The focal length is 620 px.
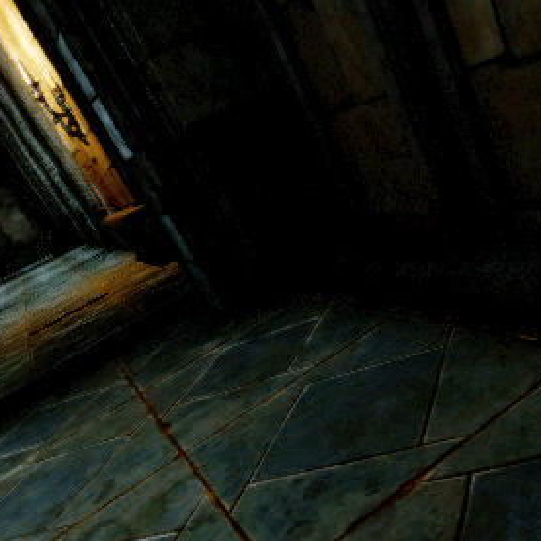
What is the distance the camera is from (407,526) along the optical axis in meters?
1.20

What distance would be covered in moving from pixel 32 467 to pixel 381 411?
1.74 meters

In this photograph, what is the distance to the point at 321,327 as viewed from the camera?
265 centimetres

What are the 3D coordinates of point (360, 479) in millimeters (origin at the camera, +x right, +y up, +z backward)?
(219, -512, -1453)

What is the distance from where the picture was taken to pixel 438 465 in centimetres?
134

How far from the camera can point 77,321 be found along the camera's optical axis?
260 inches

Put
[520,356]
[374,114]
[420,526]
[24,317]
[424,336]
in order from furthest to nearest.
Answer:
[24,317]
[374,114]
[424,336]
[520,356]
[420,526]

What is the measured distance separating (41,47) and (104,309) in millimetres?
2805

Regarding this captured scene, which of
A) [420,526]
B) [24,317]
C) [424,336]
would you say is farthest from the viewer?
[24,317]

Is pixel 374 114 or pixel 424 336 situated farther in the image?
pixel 374 114

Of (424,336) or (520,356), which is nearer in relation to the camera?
(520,356)

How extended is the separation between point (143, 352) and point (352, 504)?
2511mm

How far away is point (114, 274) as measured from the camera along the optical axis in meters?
8.57

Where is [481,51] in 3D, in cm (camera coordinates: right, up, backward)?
(60, 59, -181)

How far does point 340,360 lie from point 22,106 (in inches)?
415

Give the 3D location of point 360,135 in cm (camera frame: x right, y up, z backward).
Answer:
(38, 51, -263)

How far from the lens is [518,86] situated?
1.73 m

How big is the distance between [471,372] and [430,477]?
1.47ft

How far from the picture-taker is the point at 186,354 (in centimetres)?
326

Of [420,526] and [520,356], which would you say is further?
[520,356]

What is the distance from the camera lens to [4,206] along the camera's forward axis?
109 feet

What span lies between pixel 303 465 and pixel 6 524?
50.2 inches

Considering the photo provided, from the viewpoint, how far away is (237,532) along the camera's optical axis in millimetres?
1513
